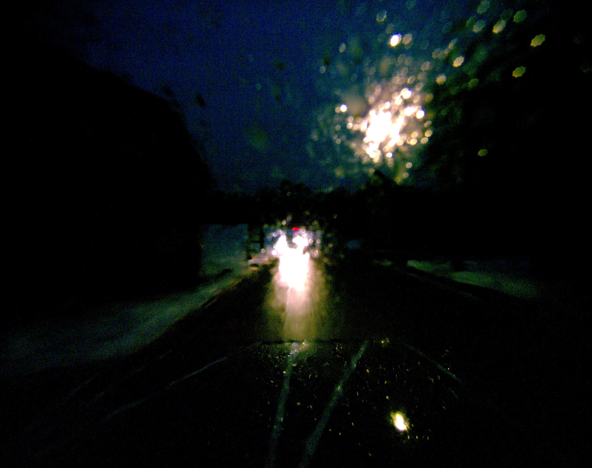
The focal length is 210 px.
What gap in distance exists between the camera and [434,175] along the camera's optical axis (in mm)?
7473

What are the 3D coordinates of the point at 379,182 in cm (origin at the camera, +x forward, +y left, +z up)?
(2604, -1030, 669)

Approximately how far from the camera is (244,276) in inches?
324

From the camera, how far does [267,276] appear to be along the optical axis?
8575mm

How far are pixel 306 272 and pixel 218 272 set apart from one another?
419cm

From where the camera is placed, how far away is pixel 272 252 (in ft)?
58.3

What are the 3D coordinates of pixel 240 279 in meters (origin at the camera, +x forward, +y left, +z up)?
(7.74, 2.12, -1.62)

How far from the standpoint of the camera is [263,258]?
545 inches

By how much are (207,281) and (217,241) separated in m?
14.1

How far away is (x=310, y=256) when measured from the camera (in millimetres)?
13942

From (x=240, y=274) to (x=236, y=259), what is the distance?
4.71 meters

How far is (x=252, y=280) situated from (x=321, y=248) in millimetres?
13922

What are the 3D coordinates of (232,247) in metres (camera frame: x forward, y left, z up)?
(18.67, 5.78, -1.03)

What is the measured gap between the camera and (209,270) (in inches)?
390

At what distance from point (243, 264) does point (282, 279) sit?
12.9 ft

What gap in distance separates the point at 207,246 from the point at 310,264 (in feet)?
35.3

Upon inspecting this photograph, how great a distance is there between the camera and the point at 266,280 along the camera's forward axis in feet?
25.3

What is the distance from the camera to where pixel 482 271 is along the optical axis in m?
8.99
